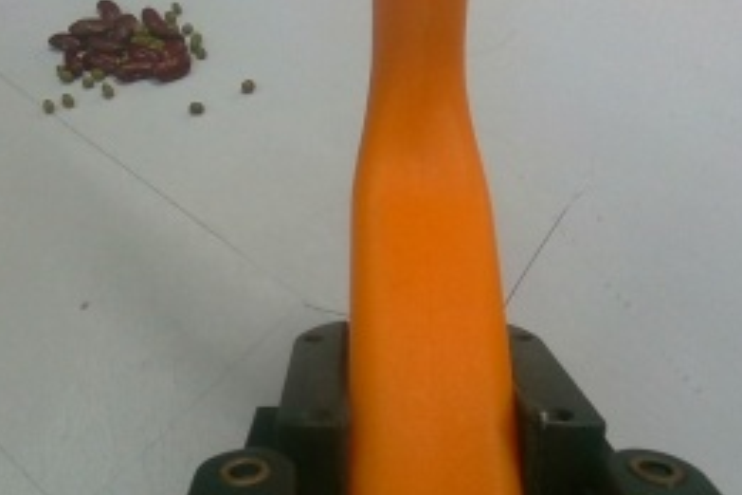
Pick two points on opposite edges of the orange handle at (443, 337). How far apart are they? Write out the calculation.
Physical size ≈ 2.2 cm
Opposite edges: (351, 341), (504, 336)
Size in the image = √((504 − 351)² + (341 − 336)²) = 153 px
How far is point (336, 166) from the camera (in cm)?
23.1
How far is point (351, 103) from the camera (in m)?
0.25
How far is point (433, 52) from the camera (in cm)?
10.9
